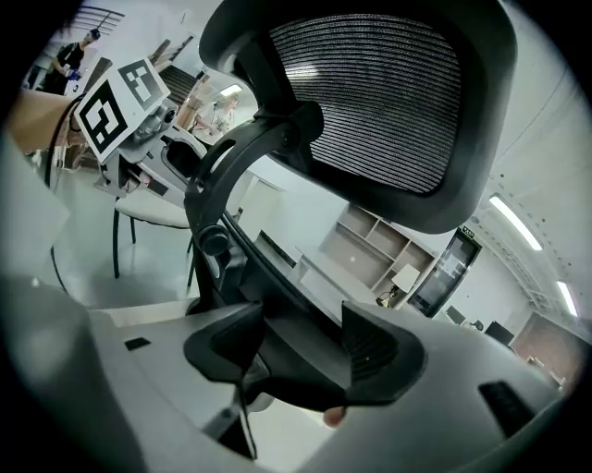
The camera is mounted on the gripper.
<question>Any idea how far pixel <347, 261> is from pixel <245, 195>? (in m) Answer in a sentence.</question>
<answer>Measured in 3D, the distance from pixel <347, 261> to pixel <245, 195> is 1.66 m.</answer>
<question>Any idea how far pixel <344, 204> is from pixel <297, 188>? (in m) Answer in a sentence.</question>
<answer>Measured in 3D, the distance from pixel <344, 204> to pixel <297, 188> is 0.62 m.</answer>
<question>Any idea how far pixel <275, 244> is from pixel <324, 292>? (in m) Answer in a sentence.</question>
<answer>Measured in 3D, the distance from pixel <275, 244> to pixel <324, 292> is 0.85 m.</answer>
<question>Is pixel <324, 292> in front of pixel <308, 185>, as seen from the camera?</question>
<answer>yep</answer>
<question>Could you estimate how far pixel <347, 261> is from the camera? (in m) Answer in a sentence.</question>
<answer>From the lens, pixel <347, 261> is about 1.30 m away.</answer>
